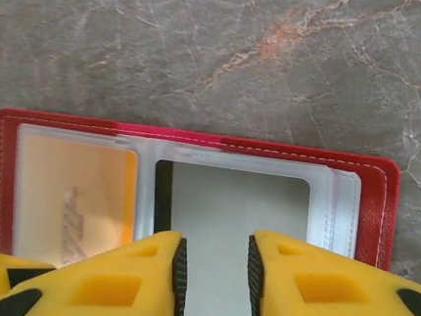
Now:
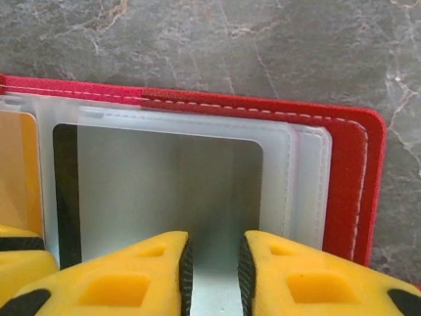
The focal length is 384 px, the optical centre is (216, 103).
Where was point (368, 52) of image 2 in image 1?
[390, 116]
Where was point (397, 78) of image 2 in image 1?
[411, 135]
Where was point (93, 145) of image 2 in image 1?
[185, 177]
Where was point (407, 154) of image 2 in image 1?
[420, 190]
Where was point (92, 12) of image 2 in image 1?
[191, 81]
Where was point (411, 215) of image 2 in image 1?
out of view
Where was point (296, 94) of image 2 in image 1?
[338, 144]
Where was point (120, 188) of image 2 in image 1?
[207, 208]
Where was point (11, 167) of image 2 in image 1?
[123, 191]
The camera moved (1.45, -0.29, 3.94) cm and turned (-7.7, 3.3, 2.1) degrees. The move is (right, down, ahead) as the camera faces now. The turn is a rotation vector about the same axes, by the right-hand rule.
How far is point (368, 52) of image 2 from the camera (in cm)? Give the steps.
Same point in image 1: (390, 116)
Lens distortion: small
Corrected for the turn = (390, 116) rotated by (7.7, -3.3, -2.1) degrees = (364, 59)
Disparity in y = 59 - 52 = 7 px, too small to triangulate
Depth by eye ≈ 8.4 cm
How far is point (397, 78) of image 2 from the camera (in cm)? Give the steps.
Same point in image 1: (411, 135)
Lens distortion: small
Corrected for the turn = (411, 135) rotated by (7.7, -3.3, -2.1) degrees = (384, 77)
Disparity in x = 384 - 397 = -13 px
Pixels from centre = 384 - 216 = 168 px
Depth = (focal length * move right - pixels from centre * move ahead) / disparity = (384 * 1.45 - 168 * 3.94) / (-13) = (556.8 - 661.92) / (-13) = -105.12 / (-13) = 8.1 cm
